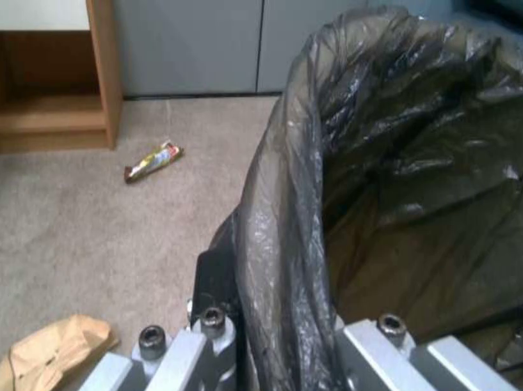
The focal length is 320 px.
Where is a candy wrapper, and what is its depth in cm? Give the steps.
Location: (163, 155)
Opposite edges: (124, 178), (178, 146)
Size in pixels = √((178 − 124)² + (178 − 146)²) = 63 px
Physical size ≈ 19.2 cm
Distance from the camera = focal length × physical size ÷ size in pixels = 320 × 19.2 ÷ 63 = 97.5 cm
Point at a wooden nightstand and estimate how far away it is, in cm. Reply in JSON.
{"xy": [35, 62], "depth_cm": 114.0}
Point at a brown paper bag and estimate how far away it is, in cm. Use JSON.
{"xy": [35, 365], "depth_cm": 50.8}
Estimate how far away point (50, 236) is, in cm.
77.2
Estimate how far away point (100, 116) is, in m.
1.03
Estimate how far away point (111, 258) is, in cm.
74.4
